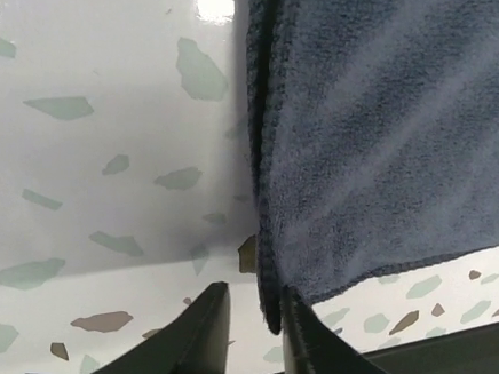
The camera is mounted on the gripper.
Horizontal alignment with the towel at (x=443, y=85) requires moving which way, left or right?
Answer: right
